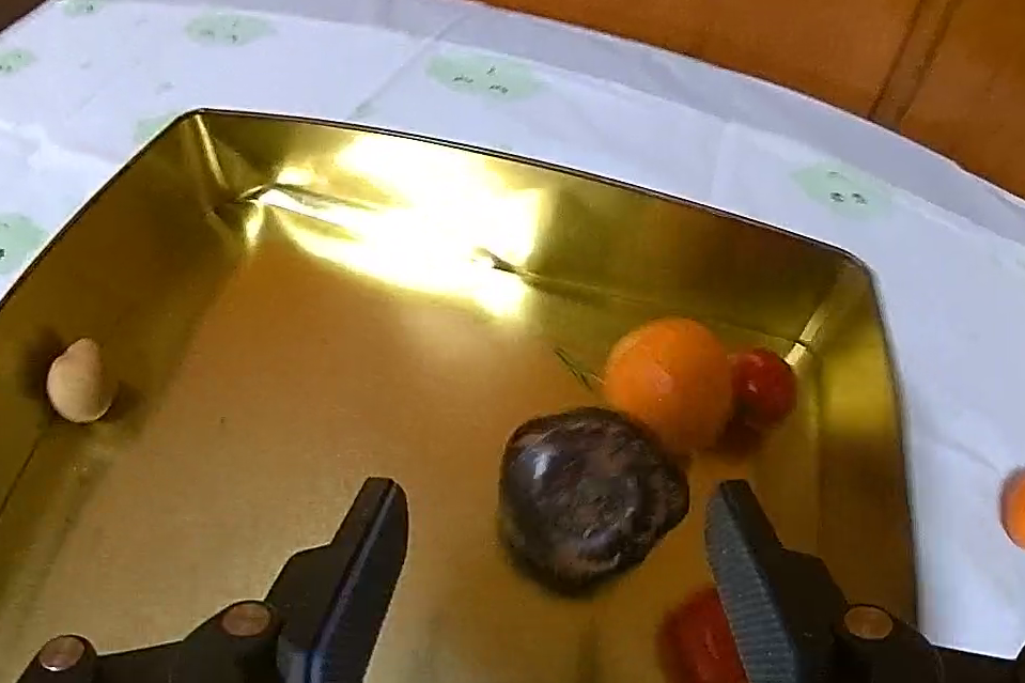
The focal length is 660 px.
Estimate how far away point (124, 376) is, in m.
0.203
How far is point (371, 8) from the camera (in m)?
0.401
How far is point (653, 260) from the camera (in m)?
0.241
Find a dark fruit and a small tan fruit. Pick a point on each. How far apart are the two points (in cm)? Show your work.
Dark fruit: at (589, 498), depth ~ 16.8 cm
Small tan fruit: at (81, 383), depth ~ 17.6 cm
Gap across the image ~ 16.8 cm
Depth gap = 17.6 - 16.8 = 0.8 cm
Distance = sqrt(gap across the image**2 + depth gap**2) = sqrt(16.8**2 + 0.8**2) = 16.8 cm
